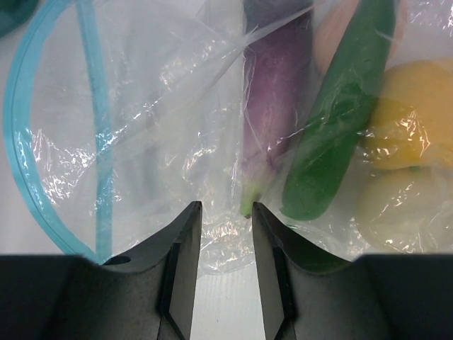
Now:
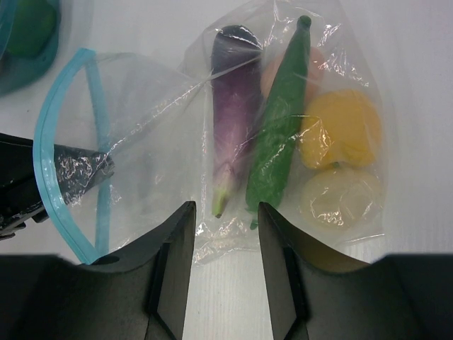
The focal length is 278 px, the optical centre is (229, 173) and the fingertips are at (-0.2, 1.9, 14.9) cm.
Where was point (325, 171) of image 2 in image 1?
[403, 175]
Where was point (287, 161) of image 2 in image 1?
[347, 157]
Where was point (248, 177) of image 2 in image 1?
[288, 172]
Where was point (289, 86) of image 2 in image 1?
[366, 51]
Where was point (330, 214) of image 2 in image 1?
[404, 240]
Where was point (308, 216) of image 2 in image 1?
[365, 234]
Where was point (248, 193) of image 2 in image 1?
[286, 192]
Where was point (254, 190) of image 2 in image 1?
[294, 190]
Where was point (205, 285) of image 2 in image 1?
[227, 292]
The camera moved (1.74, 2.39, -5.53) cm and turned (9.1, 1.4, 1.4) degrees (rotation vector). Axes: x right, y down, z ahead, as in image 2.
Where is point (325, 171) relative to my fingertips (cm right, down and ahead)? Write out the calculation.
Same point in image 1: (403, 175)
Lens distortion: small
Without the rotation = (403, 175) rotated by (-9.1, -1.4, -1.4) degrees = (396, 215)
Disparity in x = 396 − 325 = 71 px
Pixels from centre = 396 − 229 = 167 px
Depth = (focal length × move right − pixels from centre × move ahead) ÷ disparity = (278 × 1.74 − 167 × (-5.53)) ÷ 71 = (483.72 − (-923.51)) ÷ 71 = 1407.23 ÷ 71 = 19.8 cm
Right of the camera = (x − centre x) × depth ÷ focal length = (325 − 229) × 19.8 ÷ 278 = 6.8 cm
Down from the camera = (y − centre y) × depth ÷ focal length = (171 − 173) × 19.8 ÷ 278 = -0.1 cm
Offset = (right, down, depth) − fingertips = (6.8, -0.1, 19.8) − (-0.2, 1.9, 14.9) = (7.0, -2.0, 4.9) cm
Between the fingers? no
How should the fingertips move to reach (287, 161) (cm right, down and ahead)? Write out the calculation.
Same point in image 1: (347, 157)
Lens distortion: small
Without the rotation = (347, 157) rotated by (-9.1, -1.4, -1.4) degrees = (339, 198)
Disparity in x = 339 − 287 = 52 px
Pixels from centre = 339 − 229 = 110 px
Depth = (focal length × move right − pixels from centre × move ahead) ÷ disparity = (278 × 1.74 − 110 × (-5.53)) ÷ 52 = (483.72 − (-608.3)) ÷ 52 = 1092.02 ÷ 52 = 21.0 cm
Right of the camera = (x − centre x) × depth ÷ focal length = (287 − 229) × 21.0 ÷ 278 = 4.4 cm
Down from the camera = (y − centre y) × depth ÷ focal length = (161 − 173) × 21.0 ÷ 278 = -0.9 cm
Offset = (right, down, depth) − fingertips = (4.4, -0.9, 21.0) − (-0.2, 1.9, 14.9) = (4.6, -2.8, 6.1) cm
Between the fingers? no
